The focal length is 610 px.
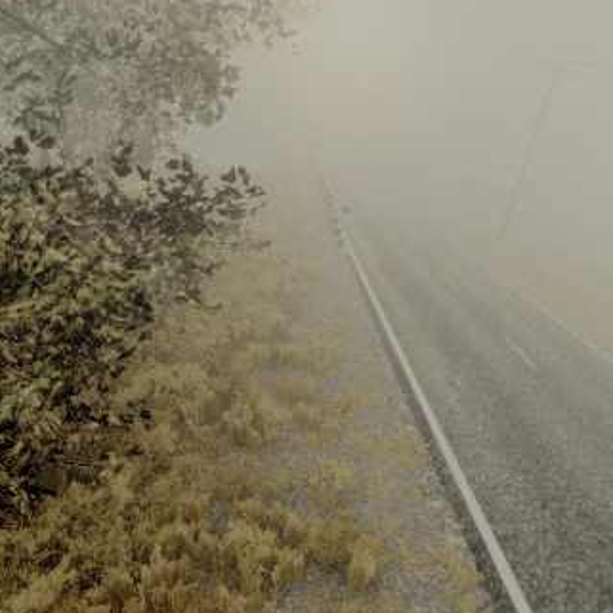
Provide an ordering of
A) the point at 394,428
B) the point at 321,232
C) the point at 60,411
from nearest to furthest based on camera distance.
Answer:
the point at 60,411 < the point at 394,428 < the point at 321,232

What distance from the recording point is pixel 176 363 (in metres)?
10.6

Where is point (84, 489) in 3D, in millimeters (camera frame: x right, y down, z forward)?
(-2378, 1995, 7063)

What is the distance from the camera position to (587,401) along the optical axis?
43.6 feet

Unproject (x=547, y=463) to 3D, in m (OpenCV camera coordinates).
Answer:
(4.08, 2.63, 10.01)

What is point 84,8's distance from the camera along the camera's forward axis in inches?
365

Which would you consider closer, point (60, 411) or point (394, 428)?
point (60, 411)

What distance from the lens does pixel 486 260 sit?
103 ft

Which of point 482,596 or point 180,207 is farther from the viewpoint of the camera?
point 180,207

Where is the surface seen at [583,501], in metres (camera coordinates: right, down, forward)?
(4.25, 2.96, 9.03)

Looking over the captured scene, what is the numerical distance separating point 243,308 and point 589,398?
8168mm

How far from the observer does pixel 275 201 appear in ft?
106

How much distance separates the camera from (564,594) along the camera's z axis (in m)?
6.98

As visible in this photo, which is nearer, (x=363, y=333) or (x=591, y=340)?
(x=363, y=333)

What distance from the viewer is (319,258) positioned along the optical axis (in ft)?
73.6

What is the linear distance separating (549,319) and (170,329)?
1418 cm

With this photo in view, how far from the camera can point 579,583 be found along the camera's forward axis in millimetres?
7204

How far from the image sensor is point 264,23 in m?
9.74

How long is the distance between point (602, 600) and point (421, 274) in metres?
16.6

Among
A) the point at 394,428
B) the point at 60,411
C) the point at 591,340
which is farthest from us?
the point at 591,340

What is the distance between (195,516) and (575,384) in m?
10.5

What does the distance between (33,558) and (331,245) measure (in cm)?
2035
